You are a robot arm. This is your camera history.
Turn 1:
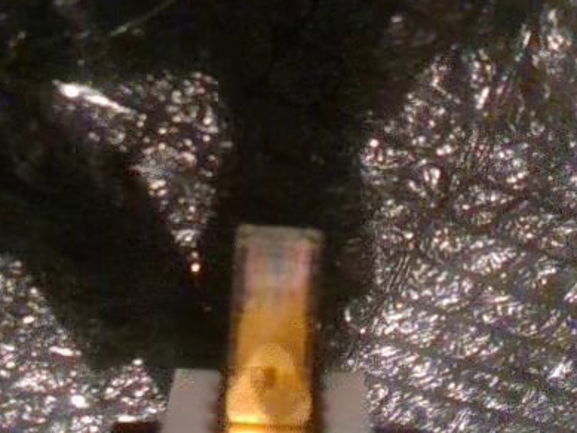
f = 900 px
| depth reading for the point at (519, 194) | 132mm |
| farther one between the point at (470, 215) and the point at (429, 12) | the point at (470, 215) |
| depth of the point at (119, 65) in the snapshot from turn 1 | 105mm |
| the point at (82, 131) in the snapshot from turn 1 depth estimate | 110mm |
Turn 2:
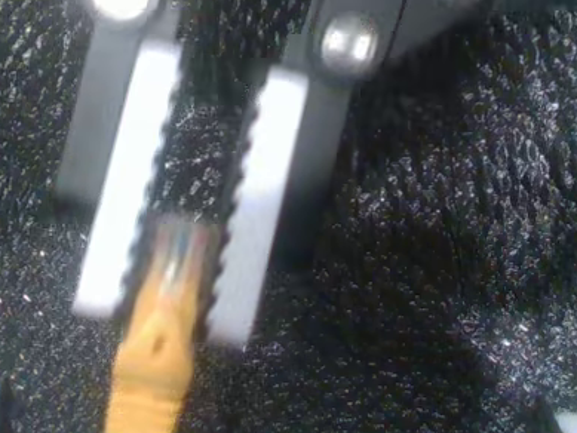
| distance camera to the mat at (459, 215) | 383mm |
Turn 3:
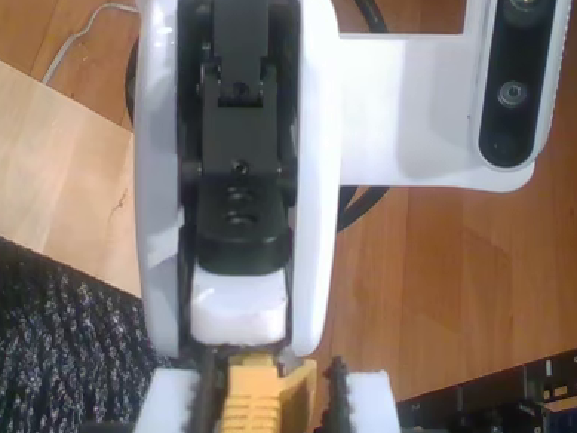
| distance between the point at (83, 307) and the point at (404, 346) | 1480mm |
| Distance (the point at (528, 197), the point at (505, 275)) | 304mm |
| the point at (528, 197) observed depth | 2511mm |
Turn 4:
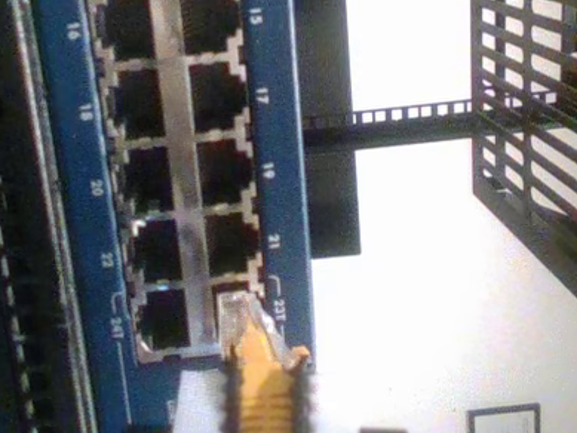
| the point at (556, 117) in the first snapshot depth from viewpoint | 125mm |
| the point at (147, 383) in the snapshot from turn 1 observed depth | 143mm |
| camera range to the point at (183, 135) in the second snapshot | 404mm |
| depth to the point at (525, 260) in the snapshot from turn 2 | 376mm |
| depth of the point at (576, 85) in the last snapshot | 426mm |
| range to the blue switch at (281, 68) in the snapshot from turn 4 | 157mm |
